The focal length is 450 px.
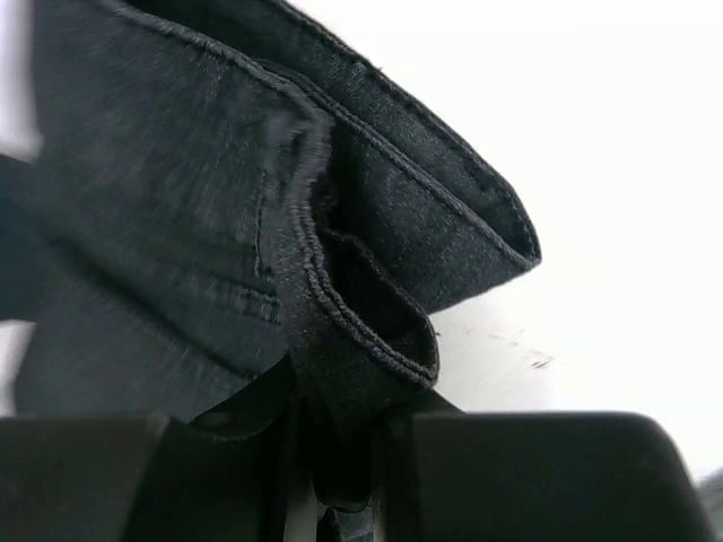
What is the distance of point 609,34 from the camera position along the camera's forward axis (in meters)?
0.14

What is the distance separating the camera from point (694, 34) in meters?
0.14

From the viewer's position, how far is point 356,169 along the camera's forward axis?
116 millimetres

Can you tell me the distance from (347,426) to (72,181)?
0.16 meters

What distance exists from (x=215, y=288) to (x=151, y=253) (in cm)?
3.1

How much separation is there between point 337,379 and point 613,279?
0.13m

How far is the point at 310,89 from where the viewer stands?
119 millimetres

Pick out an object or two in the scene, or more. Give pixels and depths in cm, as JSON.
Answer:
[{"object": "cloth", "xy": [351, 328], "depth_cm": 7.7}]

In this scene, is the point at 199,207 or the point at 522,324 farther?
the point at 522,324

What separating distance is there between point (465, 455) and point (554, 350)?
0.17 meters

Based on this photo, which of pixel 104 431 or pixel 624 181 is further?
pixel 624 181

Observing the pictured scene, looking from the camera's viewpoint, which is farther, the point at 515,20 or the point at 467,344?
the point at 467,344

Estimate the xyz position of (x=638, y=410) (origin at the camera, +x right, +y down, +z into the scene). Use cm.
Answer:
(11.4, 5.6, 18.3)

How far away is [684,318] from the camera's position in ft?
0.54

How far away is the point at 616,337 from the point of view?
17.5cm

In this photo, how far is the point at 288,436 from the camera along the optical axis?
7.0cm

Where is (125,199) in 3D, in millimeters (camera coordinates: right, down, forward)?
(-89, -28, 166)

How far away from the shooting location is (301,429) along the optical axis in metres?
0.08
